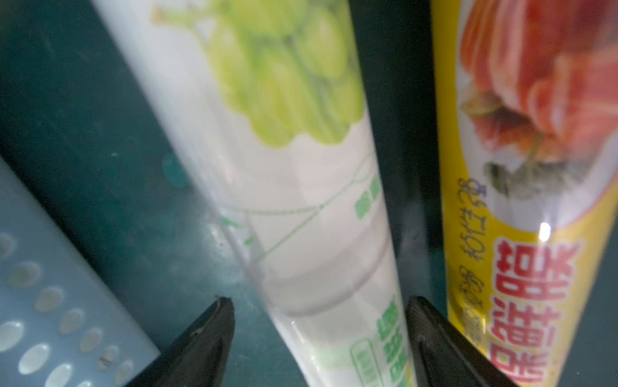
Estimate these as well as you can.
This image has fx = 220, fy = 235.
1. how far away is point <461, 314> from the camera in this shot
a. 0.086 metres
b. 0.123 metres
a.
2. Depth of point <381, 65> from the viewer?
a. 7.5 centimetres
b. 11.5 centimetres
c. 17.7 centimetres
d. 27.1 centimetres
a.
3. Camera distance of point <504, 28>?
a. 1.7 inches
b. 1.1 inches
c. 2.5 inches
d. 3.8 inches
a.
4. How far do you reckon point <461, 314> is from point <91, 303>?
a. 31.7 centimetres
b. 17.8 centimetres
b.
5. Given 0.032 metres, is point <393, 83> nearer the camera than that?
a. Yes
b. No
b.
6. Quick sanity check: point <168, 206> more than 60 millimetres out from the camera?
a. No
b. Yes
b.
